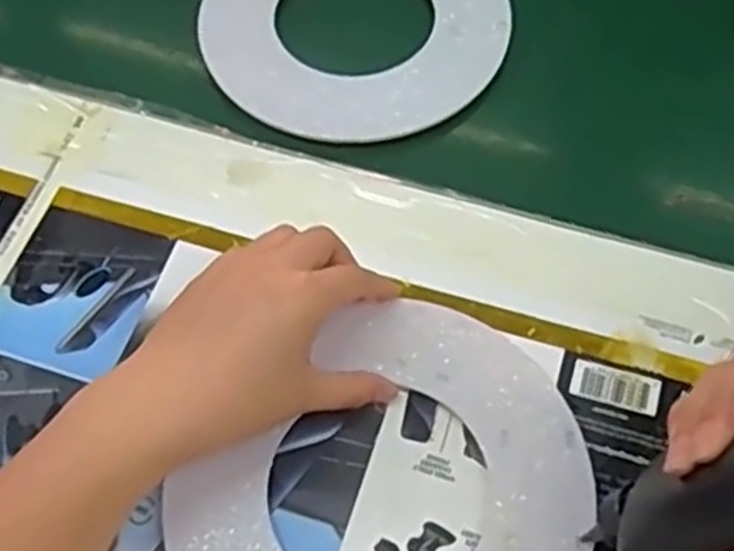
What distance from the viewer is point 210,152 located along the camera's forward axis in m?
0.499

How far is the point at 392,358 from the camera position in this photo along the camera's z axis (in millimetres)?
427

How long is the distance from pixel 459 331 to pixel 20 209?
256mm

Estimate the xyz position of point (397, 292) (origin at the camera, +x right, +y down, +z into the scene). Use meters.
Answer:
(0.016, 0.009, 0.451)

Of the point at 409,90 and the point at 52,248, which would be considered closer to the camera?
the point at 52,248

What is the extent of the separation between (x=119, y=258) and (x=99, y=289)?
0.066 ft

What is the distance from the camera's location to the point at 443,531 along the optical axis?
1.300 feet

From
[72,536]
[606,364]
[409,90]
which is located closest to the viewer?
[72,536]

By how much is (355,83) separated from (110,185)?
0.523 feet

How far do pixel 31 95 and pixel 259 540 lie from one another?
12.26 inches

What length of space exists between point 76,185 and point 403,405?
0.229 metres

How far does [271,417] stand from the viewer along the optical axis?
1.212 ft

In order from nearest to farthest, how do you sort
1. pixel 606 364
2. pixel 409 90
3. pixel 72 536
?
pixel 72 536 → pixel 606 364 → pixel 409 90

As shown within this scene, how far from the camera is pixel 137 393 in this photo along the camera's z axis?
34.5 centimetres

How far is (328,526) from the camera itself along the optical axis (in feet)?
1.310

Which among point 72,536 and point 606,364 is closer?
point 72,536

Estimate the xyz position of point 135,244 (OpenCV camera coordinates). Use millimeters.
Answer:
(-127, -17, 473)

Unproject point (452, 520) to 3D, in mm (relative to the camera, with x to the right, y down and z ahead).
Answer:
(40, 114, 399)

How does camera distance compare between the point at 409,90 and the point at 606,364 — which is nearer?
the point at 606,364

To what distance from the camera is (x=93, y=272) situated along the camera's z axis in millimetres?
462

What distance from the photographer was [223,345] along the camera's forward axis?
35.4 centimetres

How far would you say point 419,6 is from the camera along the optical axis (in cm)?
55.7

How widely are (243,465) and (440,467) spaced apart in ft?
0.307
